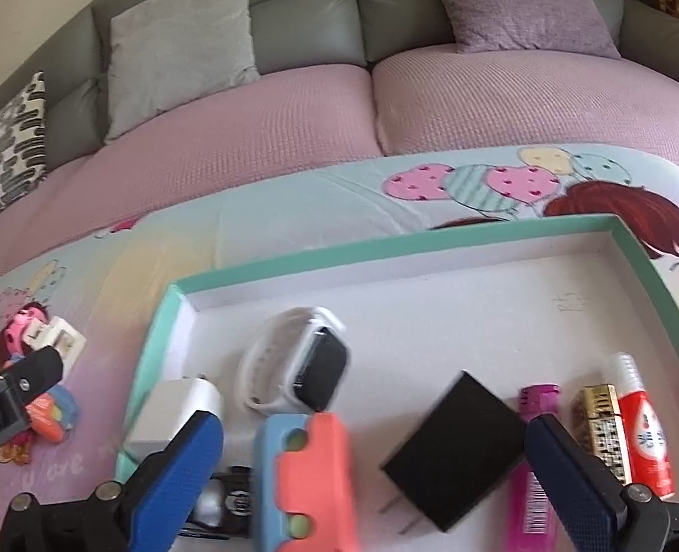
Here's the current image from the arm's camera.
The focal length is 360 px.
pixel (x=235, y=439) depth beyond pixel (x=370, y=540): 1.8 in
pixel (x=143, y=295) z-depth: 10.7 in
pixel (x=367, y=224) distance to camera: 10.3 in
